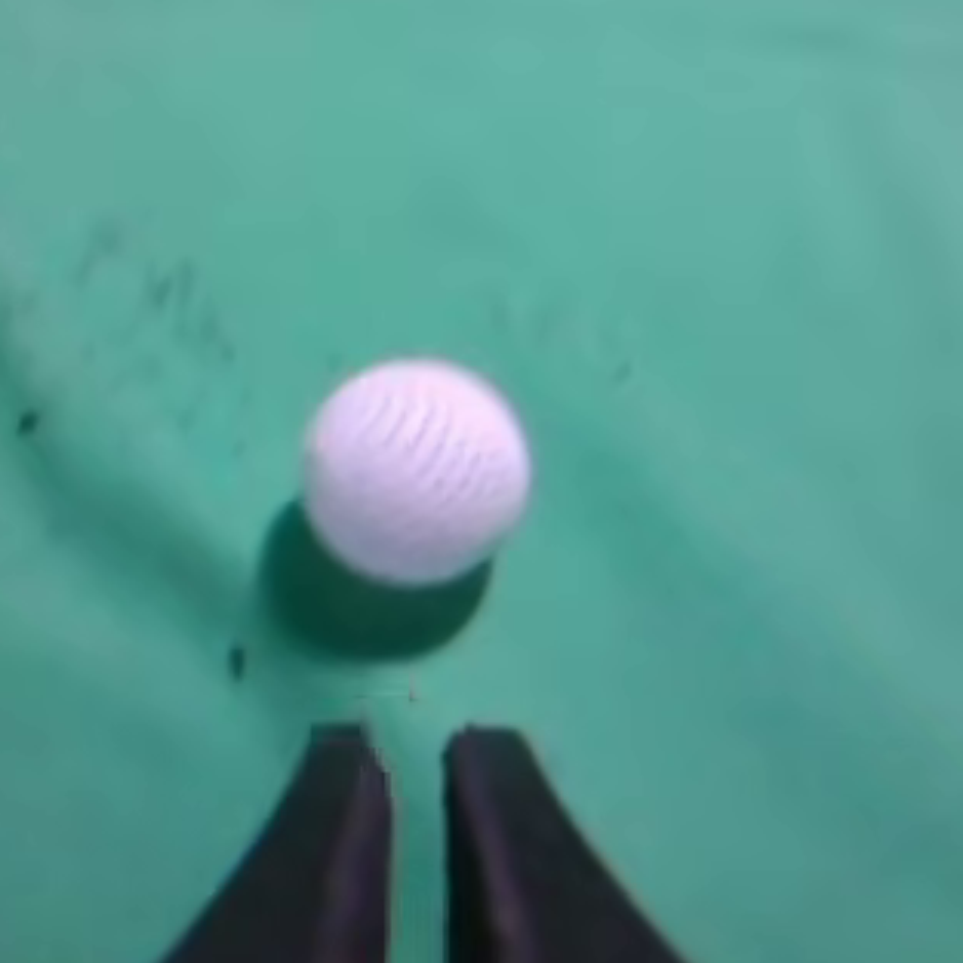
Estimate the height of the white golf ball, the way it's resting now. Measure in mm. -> 36
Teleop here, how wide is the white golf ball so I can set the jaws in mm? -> 38
